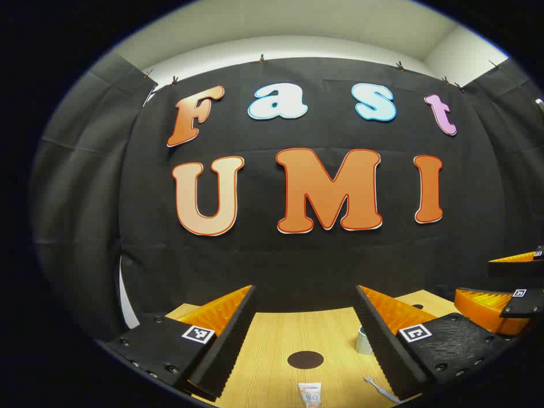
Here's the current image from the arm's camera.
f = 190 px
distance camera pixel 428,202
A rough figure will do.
Looks like 21 in.
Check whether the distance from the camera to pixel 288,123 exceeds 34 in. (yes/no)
No
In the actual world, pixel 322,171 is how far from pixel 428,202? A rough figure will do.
Somewhere around 18 in.
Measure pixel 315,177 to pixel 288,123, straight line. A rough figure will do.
It comes to 10 in.
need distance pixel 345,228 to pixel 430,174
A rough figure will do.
About 18 in, straight-line.
